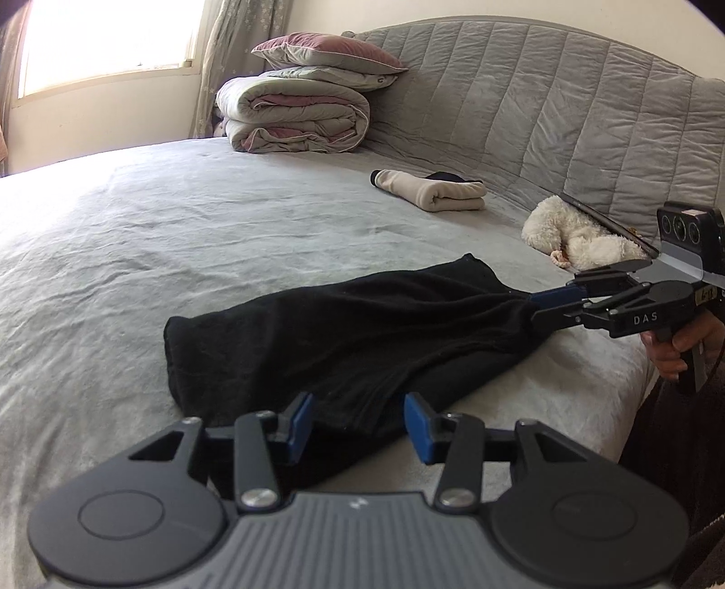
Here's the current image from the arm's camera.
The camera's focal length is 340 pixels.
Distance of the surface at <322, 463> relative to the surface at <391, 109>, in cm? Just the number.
131.9

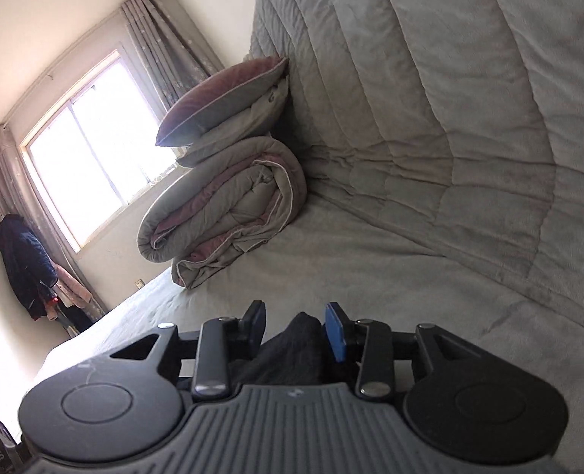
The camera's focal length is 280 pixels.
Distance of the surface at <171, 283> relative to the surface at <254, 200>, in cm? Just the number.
56.2

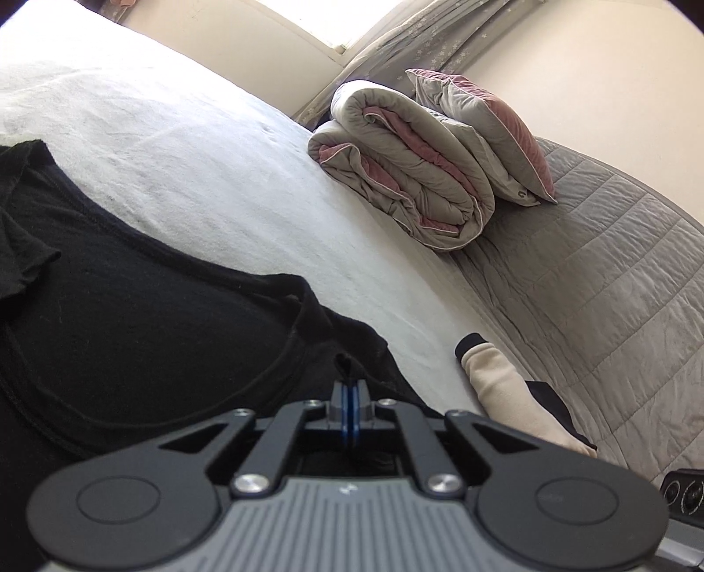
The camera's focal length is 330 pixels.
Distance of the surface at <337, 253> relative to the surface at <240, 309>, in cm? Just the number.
19.0

